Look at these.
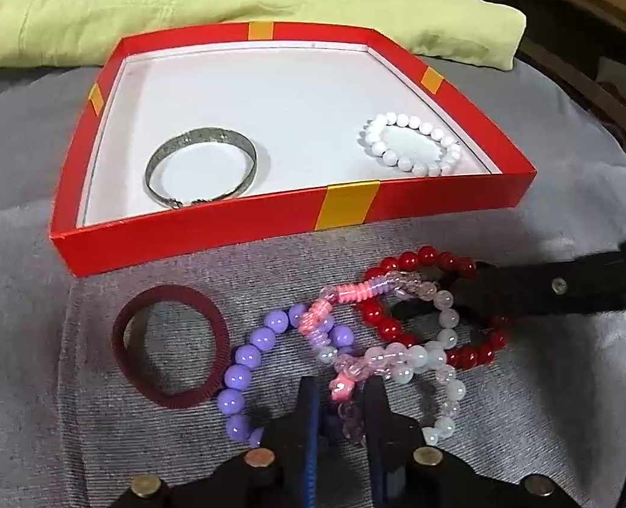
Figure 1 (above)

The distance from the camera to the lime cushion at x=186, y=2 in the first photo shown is 11.4 in.
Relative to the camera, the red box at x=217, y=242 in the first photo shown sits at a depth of 6.4 in.
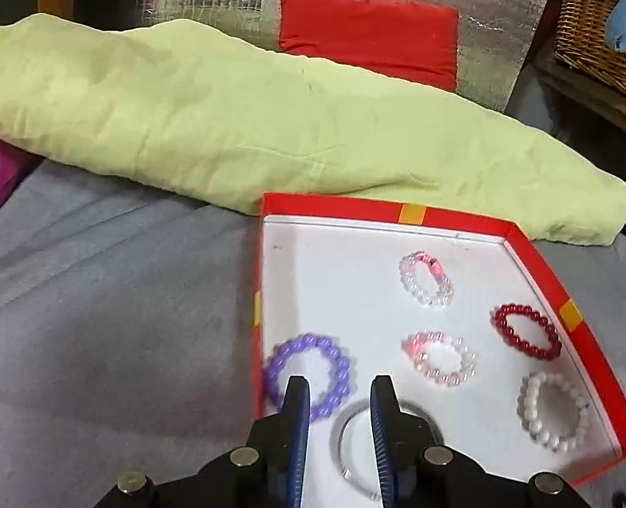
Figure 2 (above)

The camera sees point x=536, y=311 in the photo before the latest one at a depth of 4.5 in.
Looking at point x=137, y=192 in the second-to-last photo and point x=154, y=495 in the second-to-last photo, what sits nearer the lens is point x=154, y=495 in the second-to-last photo.
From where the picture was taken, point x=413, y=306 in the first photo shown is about 5.9 in away.
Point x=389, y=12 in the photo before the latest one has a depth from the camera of 14.4 in.
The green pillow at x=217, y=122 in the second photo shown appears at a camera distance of 11.3 in.
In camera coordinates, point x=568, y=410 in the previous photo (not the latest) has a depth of 5.1 in.
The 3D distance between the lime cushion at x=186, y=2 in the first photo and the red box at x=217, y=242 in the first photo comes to 11.6 in.
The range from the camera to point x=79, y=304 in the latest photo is 8.8 in.
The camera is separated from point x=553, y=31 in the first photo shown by 27.4 in.
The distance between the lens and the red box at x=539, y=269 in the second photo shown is 12.2 in.
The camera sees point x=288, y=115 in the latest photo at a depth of 12.4 in.
